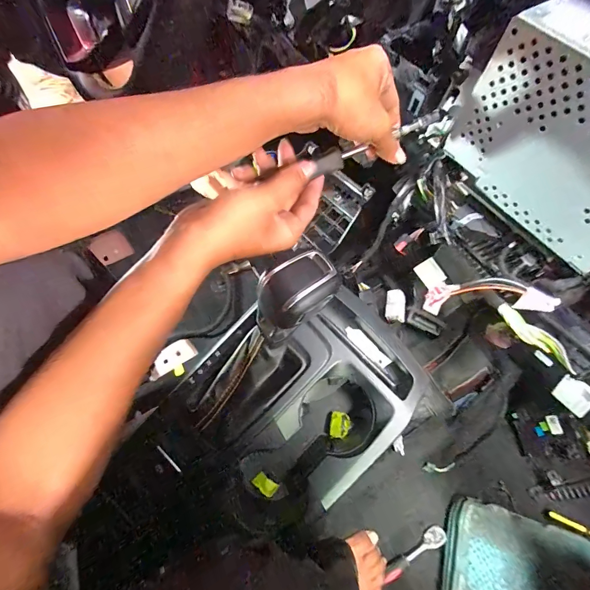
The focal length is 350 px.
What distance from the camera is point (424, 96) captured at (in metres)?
0.37

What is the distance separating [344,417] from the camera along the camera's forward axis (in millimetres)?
447

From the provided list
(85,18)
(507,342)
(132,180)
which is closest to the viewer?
(132,180)

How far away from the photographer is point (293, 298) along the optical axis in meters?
0.29

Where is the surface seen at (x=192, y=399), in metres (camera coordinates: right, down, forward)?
(-0.111, 0.113, 0.379)

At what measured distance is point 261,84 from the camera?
251mm

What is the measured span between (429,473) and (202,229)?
1.988ft

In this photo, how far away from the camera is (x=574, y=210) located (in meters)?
0.30

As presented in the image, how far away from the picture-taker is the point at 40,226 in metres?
0.23

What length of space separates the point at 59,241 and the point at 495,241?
40.9 centimetres

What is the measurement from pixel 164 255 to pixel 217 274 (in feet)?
1.81

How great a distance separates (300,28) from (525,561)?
871 millimetres

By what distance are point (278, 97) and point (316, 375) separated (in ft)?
0.89

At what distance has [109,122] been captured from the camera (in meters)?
0.23

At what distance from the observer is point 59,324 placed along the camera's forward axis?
307mm

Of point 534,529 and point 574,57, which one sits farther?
point 534,529

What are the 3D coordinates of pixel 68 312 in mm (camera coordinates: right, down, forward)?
(-201, 16, 311)

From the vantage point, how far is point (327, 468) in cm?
39.2

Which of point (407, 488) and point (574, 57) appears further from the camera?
point (407, 488)

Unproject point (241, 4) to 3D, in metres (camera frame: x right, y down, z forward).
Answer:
(-0.056, -0.302, 0.363)

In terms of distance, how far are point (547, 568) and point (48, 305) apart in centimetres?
82.0

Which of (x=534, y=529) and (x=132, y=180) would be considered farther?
(x=534, y=529)

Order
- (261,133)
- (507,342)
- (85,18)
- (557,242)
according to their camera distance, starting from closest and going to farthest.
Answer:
(261,133) → (557,242) → (85,18) → (507,342)
